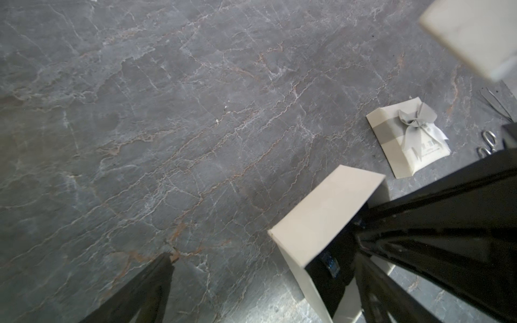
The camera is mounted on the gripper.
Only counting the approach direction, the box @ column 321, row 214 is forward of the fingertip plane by 0.017 meters.
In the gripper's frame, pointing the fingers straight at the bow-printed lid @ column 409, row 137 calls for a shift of 0.153 meters right and 0.022 meters up.
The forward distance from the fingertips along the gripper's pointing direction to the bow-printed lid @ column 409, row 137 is 0.116 meters.
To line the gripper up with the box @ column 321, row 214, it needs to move 0.034 meters right.
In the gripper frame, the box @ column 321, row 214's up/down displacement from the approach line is 0.014 meters up.
